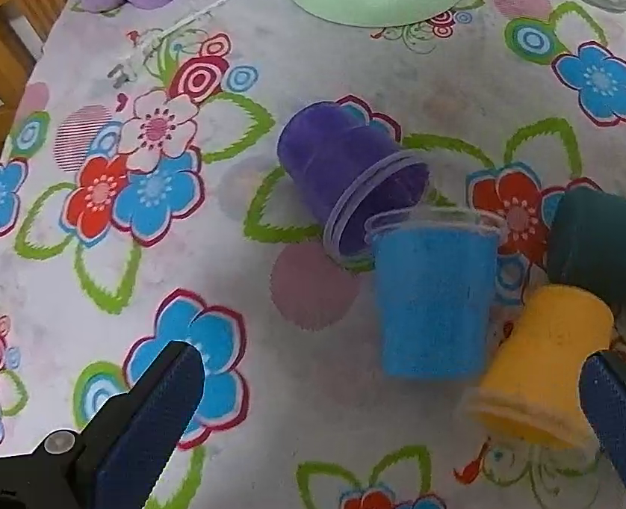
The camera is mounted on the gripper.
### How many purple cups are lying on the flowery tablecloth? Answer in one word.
One

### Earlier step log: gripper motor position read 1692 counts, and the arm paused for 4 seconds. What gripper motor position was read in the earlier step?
The gripper motor position was 1692 counts.

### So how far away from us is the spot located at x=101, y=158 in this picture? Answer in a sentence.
It's roughly 33.4 centimeters from the lens.

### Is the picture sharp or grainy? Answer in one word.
Grainy

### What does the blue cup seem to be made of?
The blue cup seems to be made of plastic.

